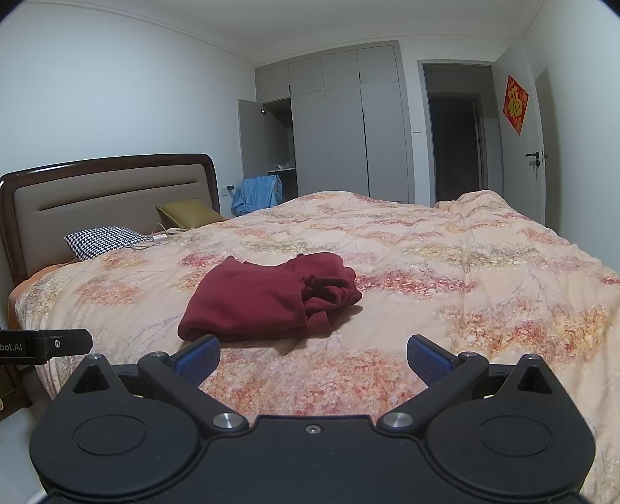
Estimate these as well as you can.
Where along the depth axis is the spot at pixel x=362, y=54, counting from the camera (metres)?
about 2.54m
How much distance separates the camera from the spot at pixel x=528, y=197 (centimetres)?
about 197cm
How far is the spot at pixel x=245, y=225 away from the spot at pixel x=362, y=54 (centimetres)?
about 262cm
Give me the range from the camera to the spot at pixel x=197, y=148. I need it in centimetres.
about 240cm
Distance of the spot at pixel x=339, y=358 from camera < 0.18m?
no
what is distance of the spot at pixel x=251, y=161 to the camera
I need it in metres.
about 3.14m
